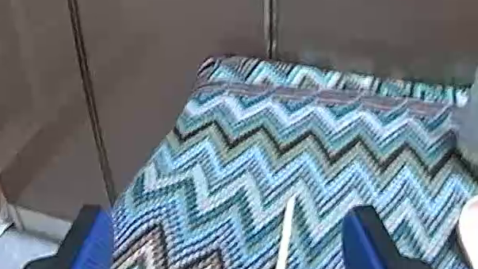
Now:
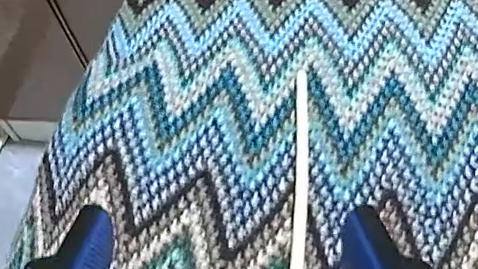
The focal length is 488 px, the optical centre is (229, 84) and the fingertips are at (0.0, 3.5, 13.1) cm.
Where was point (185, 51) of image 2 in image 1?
[213, 174]
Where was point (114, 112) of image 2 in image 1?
[161, 202]
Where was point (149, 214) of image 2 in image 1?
[176, 268]
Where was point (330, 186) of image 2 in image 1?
out of view
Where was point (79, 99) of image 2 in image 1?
[137, 189]
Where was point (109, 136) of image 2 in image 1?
[156, 217]
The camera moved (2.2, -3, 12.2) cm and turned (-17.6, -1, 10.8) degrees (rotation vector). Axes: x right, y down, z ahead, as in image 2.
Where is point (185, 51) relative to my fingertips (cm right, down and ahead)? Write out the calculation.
Same point in image 1: (213, 174)
Lens distortion: small
With the camera's turn undone = (213, 174) rotated by (17.6, 1, -10.8) degrees = (225, 24)
Disparity in x = 225 − 185 = 40 px
Pixels from centre = 225 − 229 = -4 px
Depth = (focal length × move right − pixels from centre × move ahead) / disparity = (488 × 2.2 − (-4) × 12.2) / 40 = (1073.6 − (-48.8)) / 40 = 1122.4 / 40 = 28.1 cm
Right of the camera = (x − centre x) × depth / focal length = (185 − 229) × 28.1 / 488 = -2.5 cm
Down from the camera = (y − centre y) × depth / focal length = (51 − 84) × 28.1 / 488 = -1.9 cm
From the fingertips = (right, down, depth) − fingertips = (-2.5, -1.9, 28.1) − (0.0, 3.5, 13.1) = (-2.5, -5.4, 15.0) cm
If I closed now, would that point be between the fingertips? no
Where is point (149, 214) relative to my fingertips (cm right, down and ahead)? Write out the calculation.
Same point in image 1: (176, 268)
Lens distortion: too large to triangulate
Depth ≈ 20.6 cm
Right of the camera ≈ -3.5 cm
Down from the camera ≈ 5.7 cm
From the fingertips = (right, down, depth) − fingertips = (-3.5, 5.7, 20.6) − (0.0, 3.5, 13.1) = (-3.5, 2.2, 7.5) cm
If I closed now, would that point be between the fingertips? no
